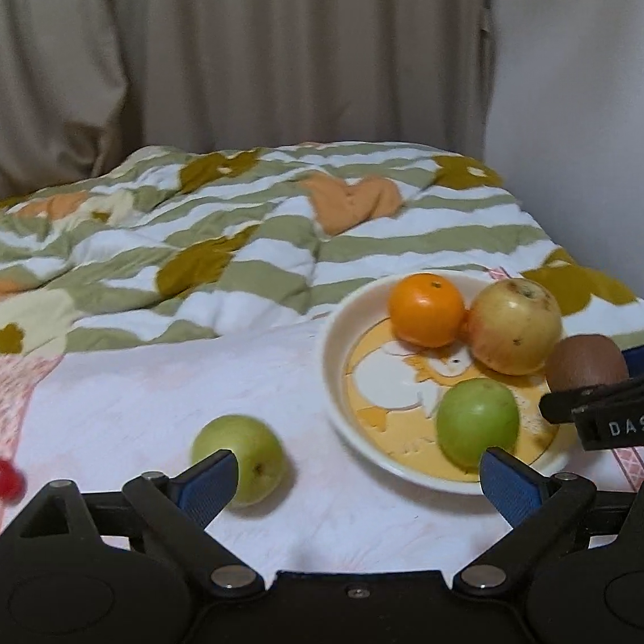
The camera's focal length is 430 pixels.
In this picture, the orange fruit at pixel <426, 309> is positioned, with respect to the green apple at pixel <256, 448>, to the right.
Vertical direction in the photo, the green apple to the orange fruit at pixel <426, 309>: up.
